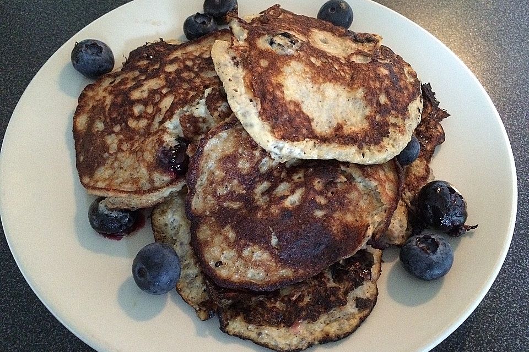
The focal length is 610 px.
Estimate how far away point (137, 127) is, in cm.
23.6
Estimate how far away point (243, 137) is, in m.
0.214
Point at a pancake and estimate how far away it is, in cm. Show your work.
Position in the image: (280, 210)
Endpoints: (185, 210), (392, 212)
Size in pixels = sqrt((392 - 185)^2 + (212 - 210)^2) = 207 px
Physical size: about 7.2 cm
Distance from the camera = focal length * physical size / size in pixels = 610 * 7.2 / 207 = 21.2 cm
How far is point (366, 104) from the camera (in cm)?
22.5
